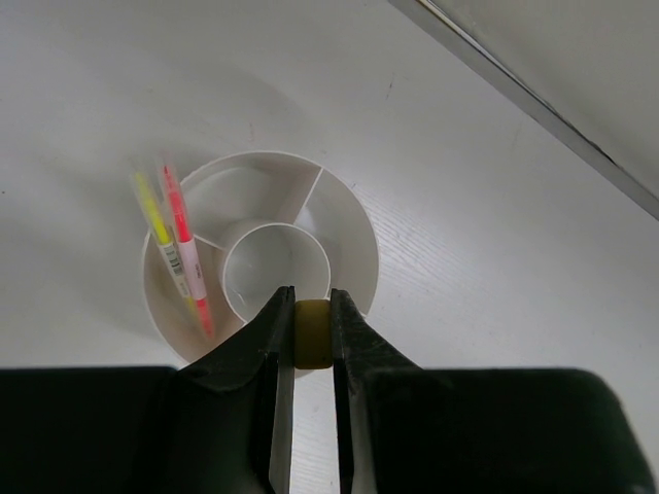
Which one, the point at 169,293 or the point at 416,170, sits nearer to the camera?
the point at 169,293

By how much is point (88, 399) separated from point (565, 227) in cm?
50.2

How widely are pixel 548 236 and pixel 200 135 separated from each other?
14.58 inches

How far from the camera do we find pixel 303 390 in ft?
1.199

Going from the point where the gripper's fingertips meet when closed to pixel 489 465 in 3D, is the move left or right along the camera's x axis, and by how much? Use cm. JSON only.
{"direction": "right", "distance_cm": 1.8}

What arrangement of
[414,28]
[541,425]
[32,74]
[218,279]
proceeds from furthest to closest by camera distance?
[414,28] > [32,74] > [218,279] > [541,425]

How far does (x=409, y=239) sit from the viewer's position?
38.5 centimetres

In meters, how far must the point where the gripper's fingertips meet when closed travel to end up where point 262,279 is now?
0.188

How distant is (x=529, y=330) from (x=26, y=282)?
0.472m

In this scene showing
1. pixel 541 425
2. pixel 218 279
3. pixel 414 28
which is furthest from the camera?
pixel 414 28

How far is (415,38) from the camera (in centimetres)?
36.7

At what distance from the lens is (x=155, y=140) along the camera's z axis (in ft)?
1.007

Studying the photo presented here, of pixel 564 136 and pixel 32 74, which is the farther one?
pixel 564 136

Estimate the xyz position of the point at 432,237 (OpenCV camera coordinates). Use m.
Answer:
(0.098, -0.015, 0.393)

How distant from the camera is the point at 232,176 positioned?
1.015 feet

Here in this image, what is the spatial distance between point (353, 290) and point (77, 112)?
23.8 centimetres

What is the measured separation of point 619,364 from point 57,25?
0.662 meters

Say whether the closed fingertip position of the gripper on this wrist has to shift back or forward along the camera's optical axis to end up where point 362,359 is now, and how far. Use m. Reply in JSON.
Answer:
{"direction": "back", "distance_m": 0.068}

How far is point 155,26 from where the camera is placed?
29.9 centimetres

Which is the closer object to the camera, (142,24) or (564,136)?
(142,24)

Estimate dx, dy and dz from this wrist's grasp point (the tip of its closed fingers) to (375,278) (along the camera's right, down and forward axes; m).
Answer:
(0.035, 0.001, 0.126)

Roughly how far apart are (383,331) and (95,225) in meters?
0.261

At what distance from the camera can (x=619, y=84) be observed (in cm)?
36.6

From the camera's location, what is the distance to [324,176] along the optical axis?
0.260 m

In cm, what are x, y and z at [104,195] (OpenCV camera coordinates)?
(-17.1, -4.3, 30.0)

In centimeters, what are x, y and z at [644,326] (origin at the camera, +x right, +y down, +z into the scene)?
(39.4, 9.4, 50.4)

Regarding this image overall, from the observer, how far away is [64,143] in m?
0.288
